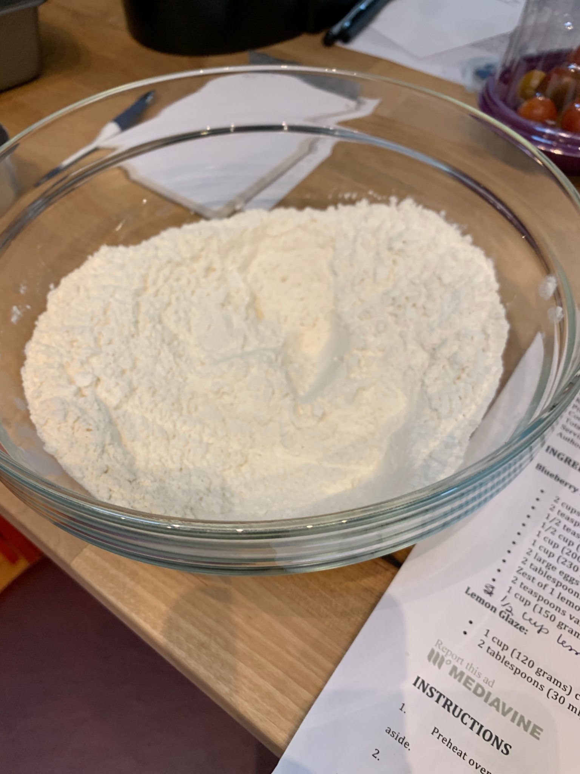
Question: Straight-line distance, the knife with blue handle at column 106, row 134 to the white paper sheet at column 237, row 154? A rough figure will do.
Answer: They're about 8 cm apart.

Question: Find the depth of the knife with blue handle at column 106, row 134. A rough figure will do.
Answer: Estimated at 41 cm.

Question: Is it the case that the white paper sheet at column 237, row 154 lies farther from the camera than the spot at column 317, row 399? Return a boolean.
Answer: True

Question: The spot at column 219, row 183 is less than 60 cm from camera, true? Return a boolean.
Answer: True

